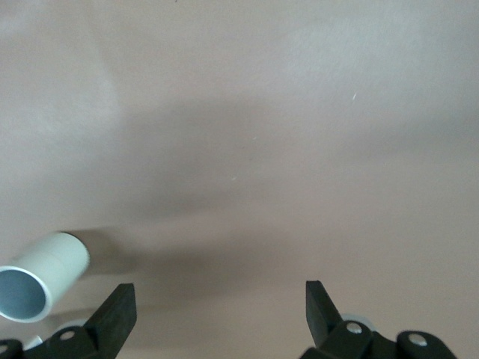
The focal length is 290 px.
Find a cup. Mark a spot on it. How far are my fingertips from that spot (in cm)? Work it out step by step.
Where the fingertips would meet: at (222, 286), depth ≈ 16.4 cm
Cup: at (41, 280), depth ≈ 33.7 cm
Ahead = object depth - fingertip depth = 33.7 - 16.4 = 17.3 cm
Right of the fingertips ≈ -22.4 cm
Down from the fingertips ≈ 5.8 cm
Total distance = sqrt(ahead^2 + right^2 + down^2) = sqrt(17.3^2 + (-22.4)^2 + 5.8^2) = 28.9 cm
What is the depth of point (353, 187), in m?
0.386
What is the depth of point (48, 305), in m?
0.342
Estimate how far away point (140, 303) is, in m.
0.468
